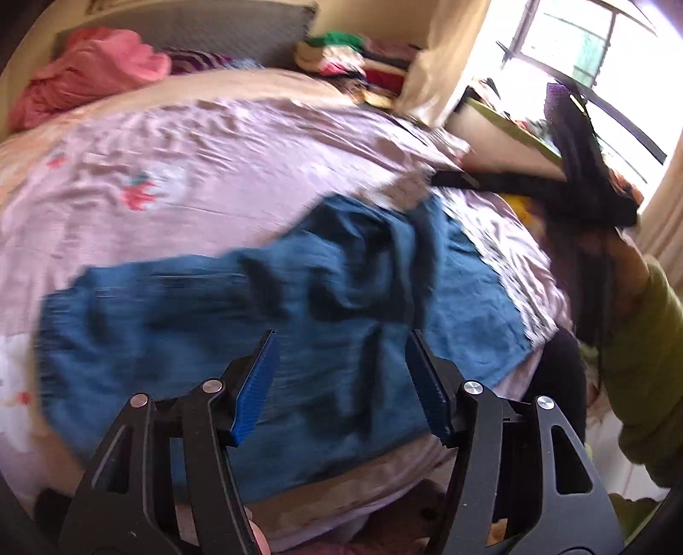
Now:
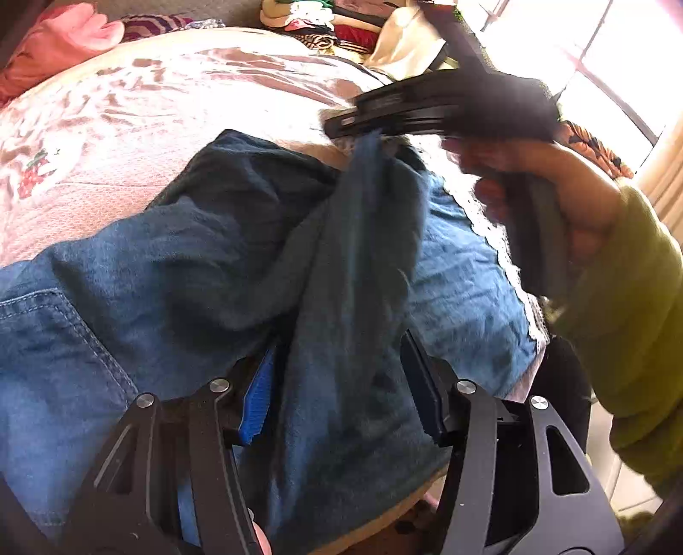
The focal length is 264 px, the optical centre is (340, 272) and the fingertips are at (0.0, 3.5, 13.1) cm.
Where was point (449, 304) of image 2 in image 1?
[463, 307]
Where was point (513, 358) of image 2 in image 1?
[511, 349]
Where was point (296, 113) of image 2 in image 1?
[355, 172]
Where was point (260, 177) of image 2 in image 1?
[353, 226]
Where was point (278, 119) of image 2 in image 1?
[343, 177]
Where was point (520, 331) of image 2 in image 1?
[517, 331]
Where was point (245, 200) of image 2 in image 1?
[348, 239]
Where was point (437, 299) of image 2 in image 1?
[455, 303]
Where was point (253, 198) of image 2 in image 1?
[349, 238]
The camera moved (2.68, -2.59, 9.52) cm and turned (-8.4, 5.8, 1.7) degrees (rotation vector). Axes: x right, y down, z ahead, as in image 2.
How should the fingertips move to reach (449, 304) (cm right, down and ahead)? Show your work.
Same point in image 1: (463, 307)
Lens distortion: small
Without the rotation = (463, 307) rotated by (8.4, -5.8, -1.7) degrees = (431, 264)
Disparity in y = 264 - 304 = -40 px
Pixels from centre = 264 - 272 = -8 px
Depth = (focal length * move down - pixels from centre * move ahead) / disparity = (264 * (-2.59) - (-8) * 9.52) / (-40) = (-683.76 - (-76.16)) / (-40) = -607.6 / (-40) = 15.2 cm
Right of the camera: about 6.7 cm
Down from the camera: about 2.0 cm
From the fingertips = (right, down, depth) - fingertips = (6.7, 2.0, 15.2) - (0.0, 3.5, 13.1) = (6.7, -1.5, 2.1) cm
Between the fingers? no
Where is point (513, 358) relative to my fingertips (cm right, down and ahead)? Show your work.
Same point in image 1: (511, 349)
Lens distortion: significant, but it mostly cancels in the depth
Without the rotation = (511, 349) rotated by (8.4, -5.8, -1.7) degrees = (473, 301)
Disparity in y = 301 - 358 = -57 px
Pixels from centre = 301 - 272 = 29 px
Depth = (focal length * move down - pixels from centre * move ahead) / disparity = (264 * (-2.59) - 29 * 9.52) / (-57) = (-683.76 - 276.08) / (-57) = -959.84 / (-57) = 16.8 cm
Right of the camera: about 13.7 cm
Down from the camera: about 6.9 cm
From the fingertips = (right, down, depth) - fingertips = (13.7, 6.9, 16.8) - (0.0, 3.5, 13.1) = (13.7, 3.4, 3.7) cm
Between the fingers? no
